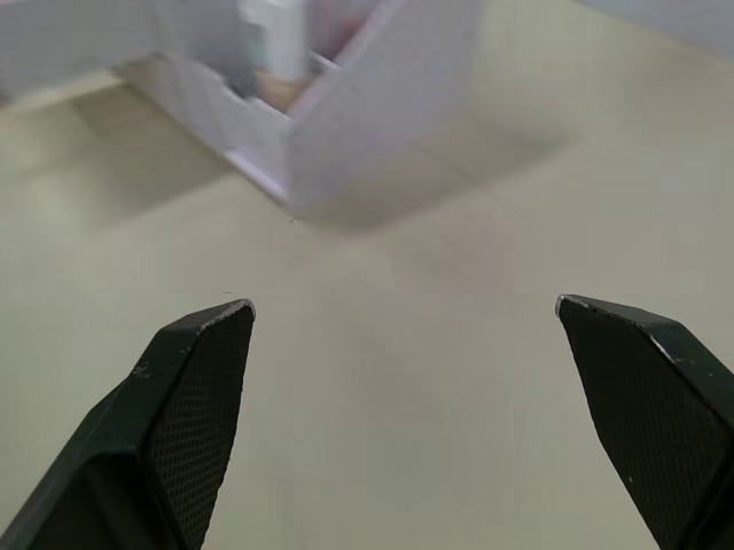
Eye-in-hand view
Question: Between the point at [682, 439] and the point at [306, 157], how far is it in cm?
Answer: Approximately 25.5 centimetres.

Question: Who's farther from the camera here, the point at [306, 157] or the point at [682, 439]?
Answer: The point at [306, 157].

Question: If I'm looking through this camera, how far away is the point at [678, 323] in cm?
Answer: Approximately 7.3 centimetres.

Question: Is the point at [220, 327] less than 5 centimetres from the camera?
Answer: Nope.

